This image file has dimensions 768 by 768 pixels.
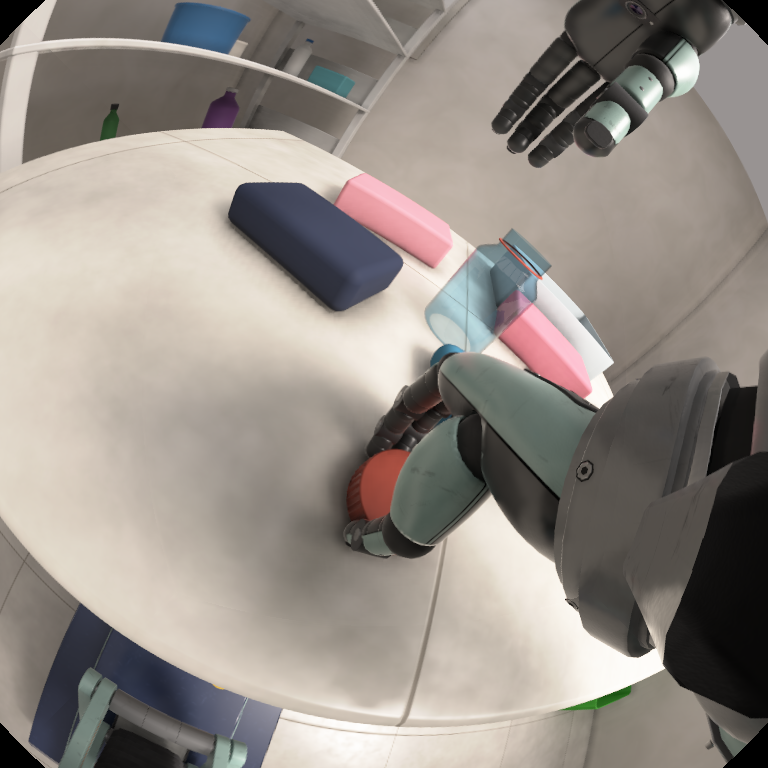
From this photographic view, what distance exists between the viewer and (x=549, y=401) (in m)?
0.071

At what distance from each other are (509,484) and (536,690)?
9.85 inches

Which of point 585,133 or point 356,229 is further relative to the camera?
point 356,229

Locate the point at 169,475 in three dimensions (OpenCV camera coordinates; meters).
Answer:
(-0.109, 0.046, 0.126)

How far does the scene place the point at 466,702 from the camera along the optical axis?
0.117 metres

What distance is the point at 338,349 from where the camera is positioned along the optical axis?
0.819 ft

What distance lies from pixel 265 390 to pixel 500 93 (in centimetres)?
238.4

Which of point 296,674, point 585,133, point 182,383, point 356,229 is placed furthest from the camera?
point 356,229

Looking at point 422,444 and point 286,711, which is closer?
point 422,444

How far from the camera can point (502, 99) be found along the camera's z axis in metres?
1.320

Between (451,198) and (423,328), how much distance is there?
204.2 cm

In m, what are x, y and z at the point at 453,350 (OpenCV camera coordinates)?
(0.065, -0.031, 0.282)

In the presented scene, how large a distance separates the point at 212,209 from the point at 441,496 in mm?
365

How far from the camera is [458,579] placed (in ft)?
0.582

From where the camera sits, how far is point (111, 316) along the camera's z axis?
14.7 cm

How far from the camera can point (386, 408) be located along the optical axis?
0.785 ft

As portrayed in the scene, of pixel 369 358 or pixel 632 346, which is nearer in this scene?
pixel 369 358

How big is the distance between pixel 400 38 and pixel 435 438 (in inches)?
90.07

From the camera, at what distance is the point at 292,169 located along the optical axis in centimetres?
48.0

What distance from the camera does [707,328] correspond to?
150.9 cm

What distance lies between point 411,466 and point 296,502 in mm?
93

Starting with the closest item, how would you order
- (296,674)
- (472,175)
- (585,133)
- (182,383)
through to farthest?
1. (585,133)
2. (296,674)
3. (182,383)
4. (472,175)

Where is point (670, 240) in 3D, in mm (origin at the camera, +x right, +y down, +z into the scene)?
(2252, -1128, 1483)
